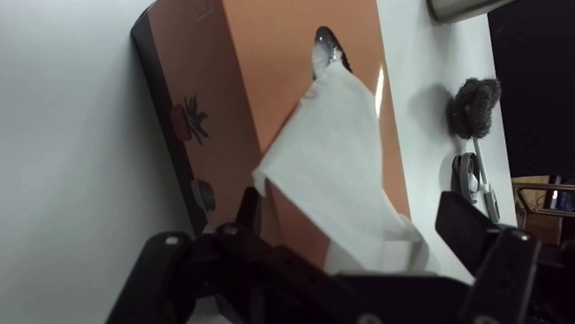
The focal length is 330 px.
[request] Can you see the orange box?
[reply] yes
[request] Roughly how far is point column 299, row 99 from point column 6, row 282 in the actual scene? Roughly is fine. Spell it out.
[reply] two hundred one millimetres
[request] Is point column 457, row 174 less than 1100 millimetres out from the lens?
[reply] yes
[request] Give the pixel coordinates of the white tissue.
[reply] column 332, row 153
